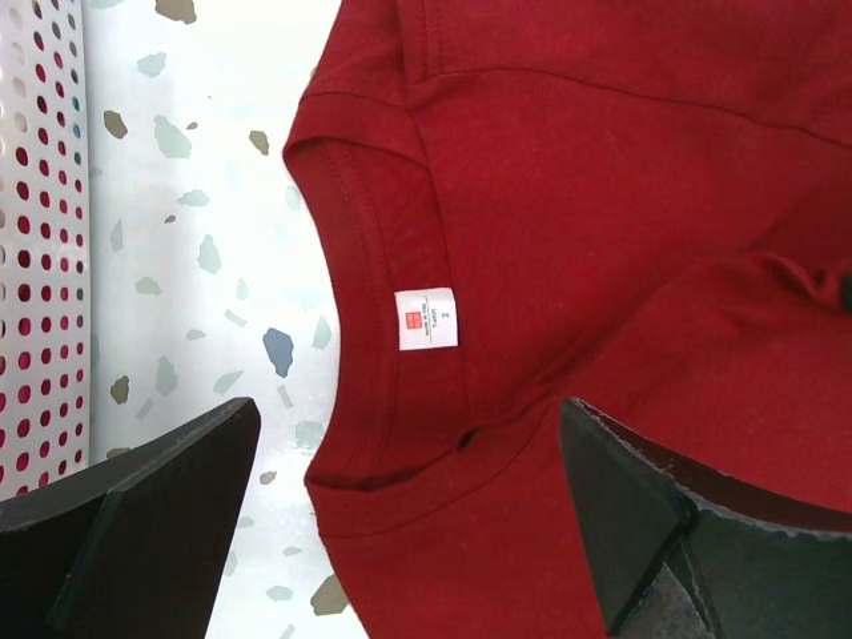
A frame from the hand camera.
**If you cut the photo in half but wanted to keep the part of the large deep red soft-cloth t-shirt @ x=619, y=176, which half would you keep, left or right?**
right

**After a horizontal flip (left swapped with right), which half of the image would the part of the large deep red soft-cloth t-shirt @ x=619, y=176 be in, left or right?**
left

